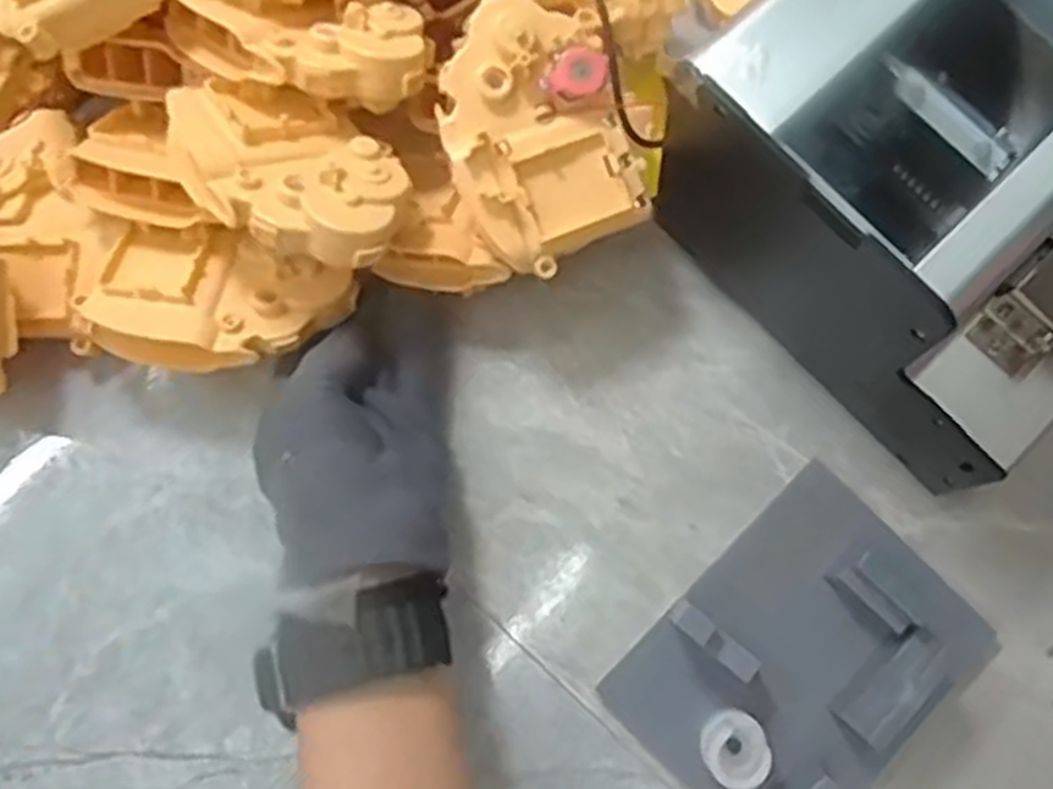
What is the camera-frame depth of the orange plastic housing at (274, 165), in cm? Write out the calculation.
Opposite edges: (165, 100), (406, 212)
True size across the view ≈ 10.4 cm
Apparent size = √((406 − 165)² + (212 − 100)²) = 266 px
Focal length ≈ 900 px
Distance = focal length × true size ÷ apparent size = 900 × 10.4 ÷ 266 = 35.2 cm
